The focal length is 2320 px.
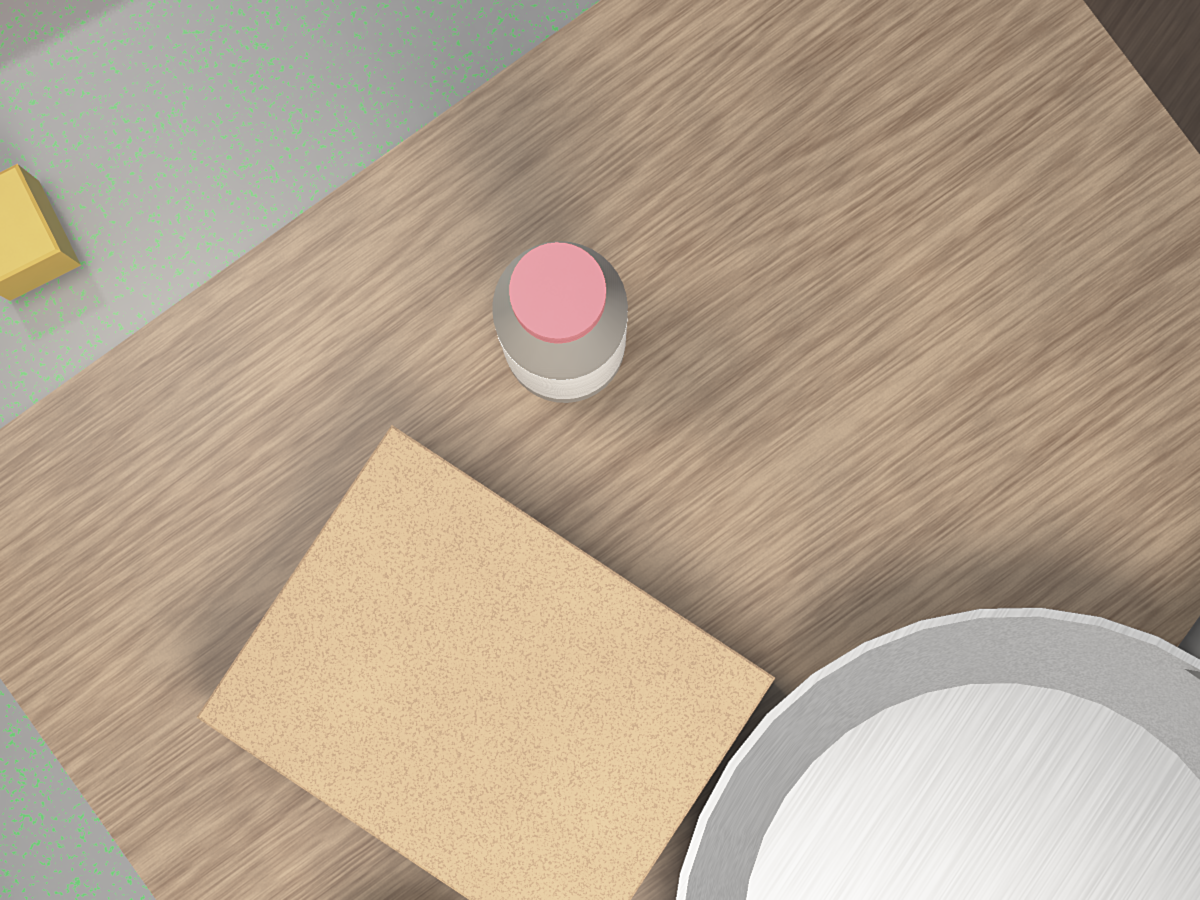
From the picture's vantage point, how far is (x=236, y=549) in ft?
2.786

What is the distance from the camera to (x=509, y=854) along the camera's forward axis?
798 millimetres

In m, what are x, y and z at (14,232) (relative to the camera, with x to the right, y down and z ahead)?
(-0.207, -0.077, 0.823)

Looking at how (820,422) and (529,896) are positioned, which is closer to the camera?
(529,896)

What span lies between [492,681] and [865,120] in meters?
0.250

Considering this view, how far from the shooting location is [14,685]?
846 mm

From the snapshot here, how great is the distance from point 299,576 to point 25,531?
0.116 metres

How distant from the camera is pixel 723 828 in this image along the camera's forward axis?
2.653 ft

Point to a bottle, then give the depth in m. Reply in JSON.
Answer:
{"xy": [561, 320], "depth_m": 0.720}

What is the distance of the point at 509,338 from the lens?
2.471ft

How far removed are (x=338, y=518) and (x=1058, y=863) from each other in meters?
0.286

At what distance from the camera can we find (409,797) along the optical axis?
799mm

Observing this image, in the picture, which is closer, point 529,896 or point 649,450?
point 529,896

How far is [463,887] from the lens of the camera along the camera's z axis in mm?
797

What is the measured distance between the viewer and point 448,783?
80.0 cm

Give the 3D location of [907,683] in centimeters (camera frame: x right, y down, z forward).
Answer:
(11.0, 8.3, 83.0)

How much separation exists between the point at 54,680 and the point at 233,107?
22.1cm
